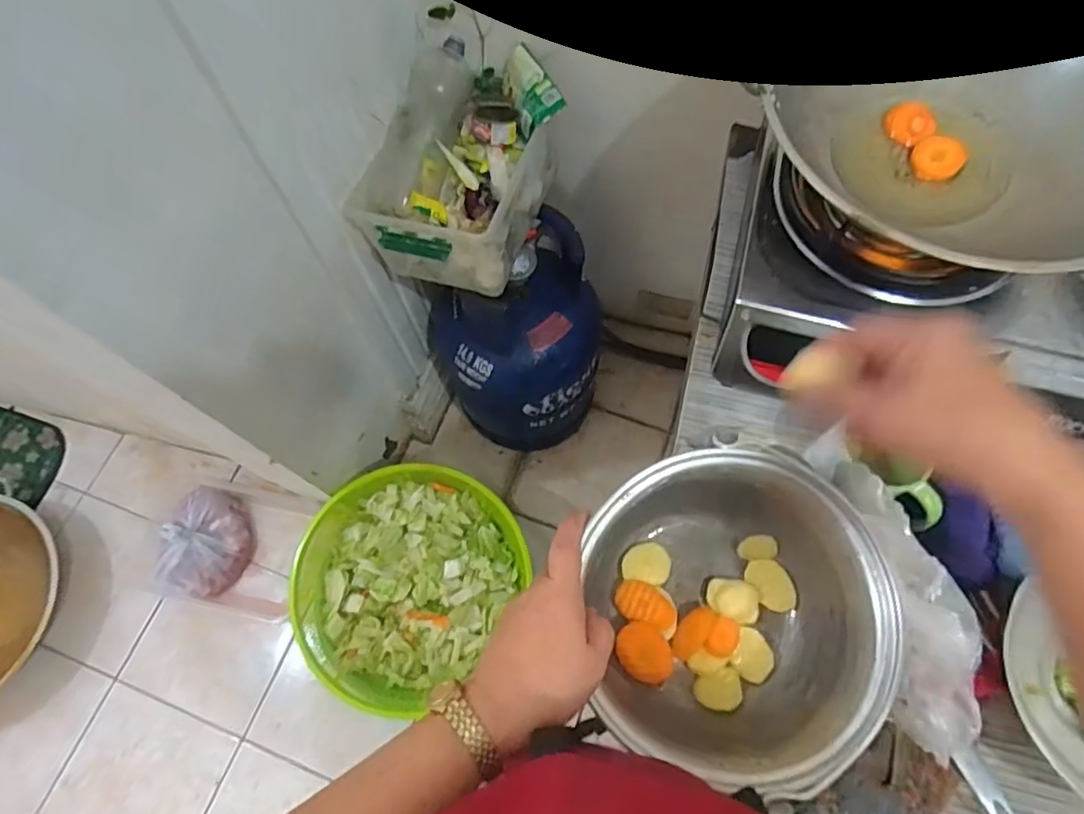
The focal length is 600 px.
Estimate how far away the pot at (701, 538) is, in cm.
47.0
